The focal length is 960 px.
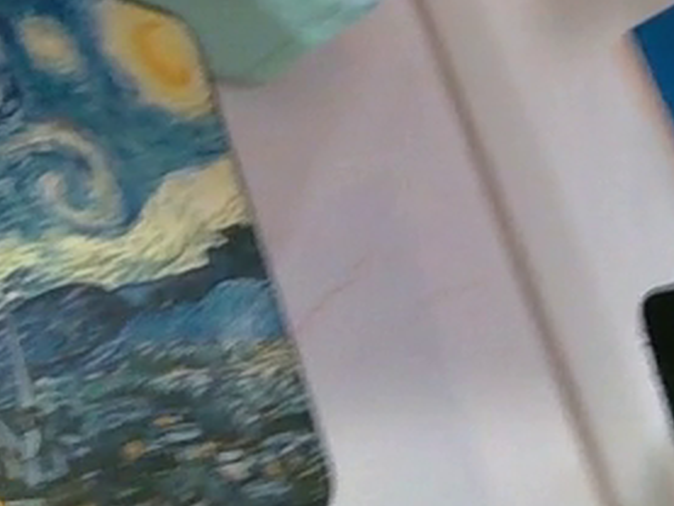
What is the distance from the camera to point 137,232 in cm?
27.2

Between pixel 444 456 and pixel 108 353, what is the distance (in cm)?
30.4

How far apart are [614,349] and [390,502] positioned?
1.047 feet

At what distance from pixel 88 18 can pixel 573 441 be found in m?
0.469

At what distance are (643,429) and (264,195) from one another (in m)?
0.375

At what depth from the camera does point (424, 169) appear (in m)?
0.647

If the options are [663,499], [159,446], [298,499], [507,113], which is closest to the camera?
[159,446]

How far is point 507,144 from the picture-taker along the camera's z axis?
781 millimetres

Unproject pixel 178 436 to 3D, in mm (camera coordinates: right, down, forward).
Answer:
(-41, 48, 254)

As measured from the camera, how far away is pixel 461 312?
600mm

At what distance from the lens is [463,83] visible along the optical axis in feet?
2.638

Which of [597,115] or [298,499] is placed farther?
[597,115]

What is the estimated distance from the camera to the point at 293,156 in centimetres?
52.3

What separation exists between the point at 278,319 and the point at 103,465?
89 millimetres

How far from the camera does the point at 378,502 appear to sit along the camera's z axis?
0.454 m

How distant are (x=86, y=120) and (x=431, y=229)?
37.0 centimetres

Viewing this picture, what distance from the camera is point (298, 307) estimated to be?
1.534ft

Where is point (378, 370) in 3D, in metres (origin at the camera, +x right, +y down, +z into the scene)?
(0.021, 0.060, 0.500)

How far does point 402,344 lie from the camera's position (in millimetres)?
530

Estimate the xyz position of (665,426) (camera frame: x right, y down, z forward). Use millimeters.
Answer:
(236, 124, 696)

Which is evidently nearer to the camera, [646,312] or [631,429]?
[646,312]

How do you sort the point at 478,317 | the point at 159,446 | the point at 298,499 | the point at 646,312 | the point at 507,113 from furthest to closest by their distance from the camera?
the point at 507,113 → the point at 478,317 → the point at 298,499 → the point at 159,446 → the point at 646,312

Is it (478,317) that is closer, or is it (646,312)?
(646,312)
